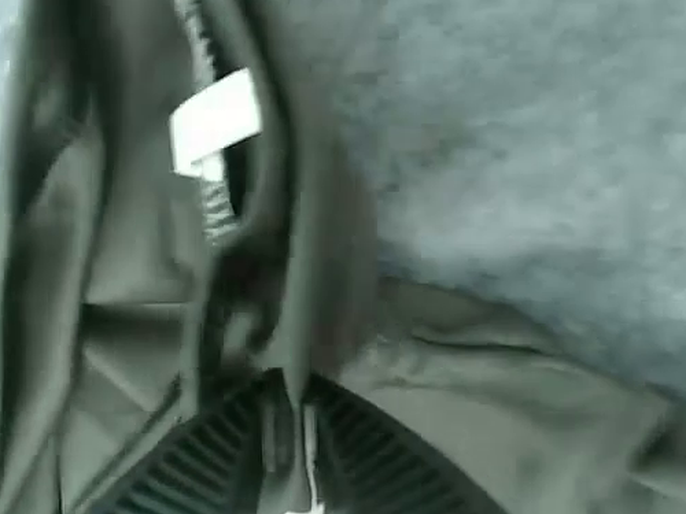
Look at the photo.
Query: How far away from the viewer does the olive shirt at <483, 402> sit? In cm, please.
Result: 13.3 cm.
Query: How far is pixel <262, 329> from me, looking through this camera? In cm, please.
Result: 12.7 cm.
Query: What's the straight distance from pixel <91, 422> over to the olive shirt at <483, 402>? In cm, please.
Result: 8.7 cm.
Query: Please give distance of pixel <98, 69> from pixel <55, 311>. In cm, please.
Result: 5.0 cm.
Query: Pixel <55, 311> — depth? In cm, please.
Result: 12.8 cm.
Query: What's the range from the camera to pixel <604, 254>? In cm, please.
Result: 15.1 cm.
